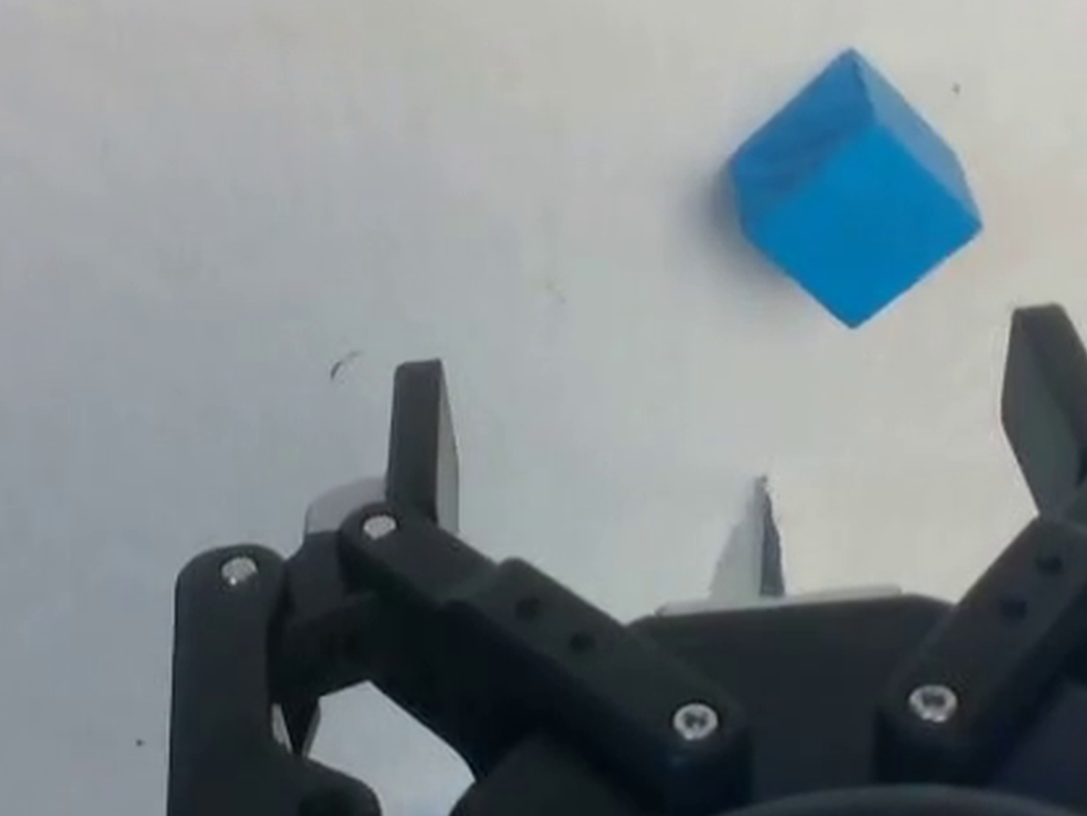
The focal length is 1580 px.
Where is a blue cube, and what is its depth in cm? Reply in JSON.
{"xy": [853, 186], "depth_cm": 44.3}
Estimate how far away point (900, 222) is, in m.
0.45
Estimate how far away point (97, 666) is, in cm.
63.5
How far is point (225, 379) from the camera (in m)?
0.55
